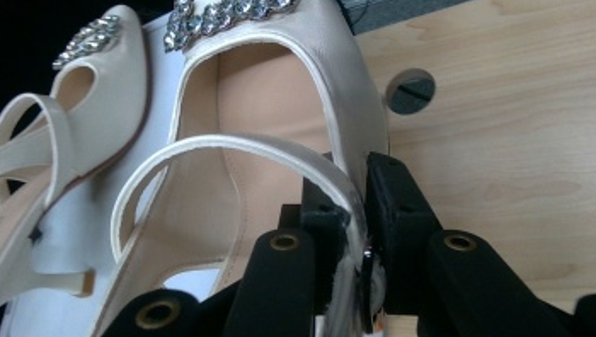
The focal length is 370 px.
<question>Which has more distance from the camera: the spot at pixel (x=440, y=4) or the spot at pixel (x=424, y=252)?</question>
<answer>The spot at pixel (x=440, y=4) is the more distant one.</answer>
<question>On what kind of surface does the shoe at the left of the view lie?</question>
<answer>The shoe at the left lies on a flat white surface.</answer>
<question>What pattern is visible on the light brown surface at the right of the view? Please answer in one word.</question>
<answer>Woodgrain</answer>
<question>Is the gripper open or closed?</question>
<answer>Closed on a shoe strap</answer>
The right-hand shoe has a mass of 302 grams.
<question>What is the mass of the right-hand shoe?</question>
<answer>The mass of the right-hand shoe is 302 grams.</answer>
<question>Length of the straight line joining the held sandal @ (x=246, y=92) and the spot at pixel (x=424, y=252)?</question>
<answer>Best guess: 119 mm.</answer>
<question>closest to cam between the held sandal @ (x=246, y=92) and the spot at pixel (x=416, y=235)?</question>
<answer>the spot at pixel (x=416, y=235)</answer>
